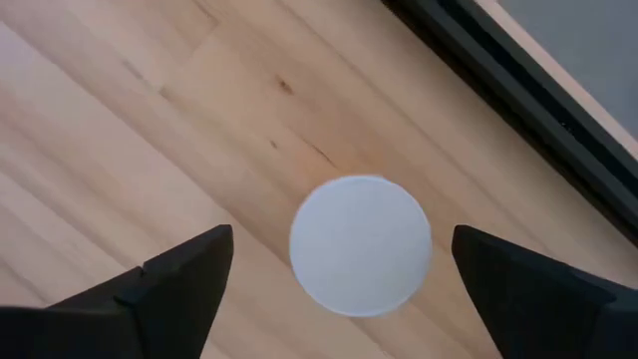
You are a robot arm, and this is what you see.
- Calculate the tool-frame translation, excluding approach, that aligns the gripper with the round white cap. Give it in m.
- Move 0.003 metres to the right and 0.005 metres up to align with the round white cap.
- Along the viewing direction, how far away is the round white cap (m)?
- Depth: 0.102 metres.
